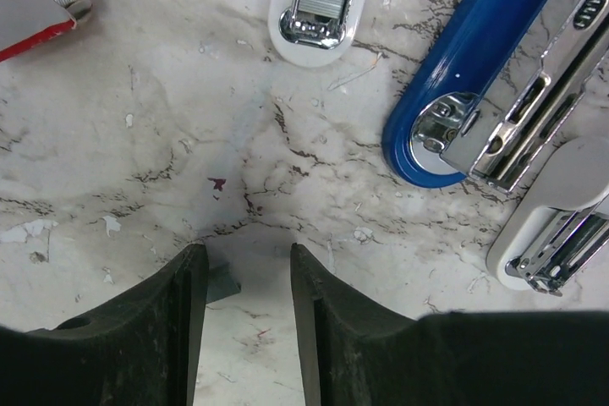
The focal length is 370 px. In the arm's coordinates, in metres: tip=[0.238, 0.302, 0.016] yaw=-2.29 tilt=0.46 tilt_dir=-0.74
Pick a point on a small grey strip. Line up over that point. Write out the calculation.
Small grey strip: at (224, 282)
Where the gripper would land: (248, 247)
Gap right in the image ≈ -0.011 m
Gap up in the image ≈ -0.016 m
Image right, in the arm's axes = (cos(yaw), sin(yaw)) = (cos(-2.29), sin(-2.29)) = (-0.659, -0.752)
Image up, in the arm's axes = (-sin(yaw), cos(yaw)) = (0.752, -0.659)
Move = gap right · image right + gap up · image up = -0.011 · (-0.659, -0.752) + (-0.016) · (0.752, -0.659) = (-0.005, 0.019) m
Goal = tip + move = (0.238, 0.302) + (-0.005, 0.019) = (0.233, 0.321) m
Length of the move = √((-0.005)² + 0.019²) = 0.01965 m
Lined up already (within 0.02 m)? 0.01965 < 0.02, so yes
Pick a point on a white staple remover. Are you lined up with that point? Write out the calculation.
White staple remover: at (556, 216)
Where the gripper would land: (248, 247)
Gap right in the image ≈ 0.115 m
Gap up in the image ≈ 0.019 m
Image right, in the arm's axes = (cos(yaw), sin(yaw)) = (cos(-2.29), sin(-2.29)) = (-0.659, -0.752)
Image up, in the arm's axes = (-sin(yaw), cos(yaw)) = (0.752, -0.659)
Move = gap right · image right + gap up · image up = 0.115 · (-0.659, -0.752) + 0.019 · (0.752, -0.659) = (-0.061, -0.099) m
Goal = tip + move = (0.238, 0.302) + (-0.061, -0.099) = (0.177, 0.203) m
Length of the move = √((-0.061)² + (-0.099)²) = 0.116 m
Lined up (within 0.02 m)? 0.116 ≥ 0.02, so no
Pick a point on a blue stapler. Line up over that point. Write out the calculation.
Blue stapler: at (441, 118)
Where the gripper would land: (248, 247)
Gap right in the image ≈ 0.065 m
Gap up in the image ≈ 0.054 m
Image right, in the arm's axes = (cos(yaw), sin(yaw)) = (cos(-2.29), sin(-2.29)) = (-0.659, -0.752)
Image up, in the arm's axes = (-sin(yaw), cos(yaw)) = (0.752, -0.659)
Move = gap right · image right + gap up · image up = 0.065 · (-0.659, -0.752) + 0.054 · (0.752, -0.659) = (-0.002, -0.084) m
Goal = tip + move = (0.238, 0.302) + (-0.002, -0.084) = (0.236, 0.218) m
Length of the move = √((-0.002)² + (-0.084)²) = 0.084 m
Lined up already (within 0.02 m)? 0.084 ≥ 0.02, so no
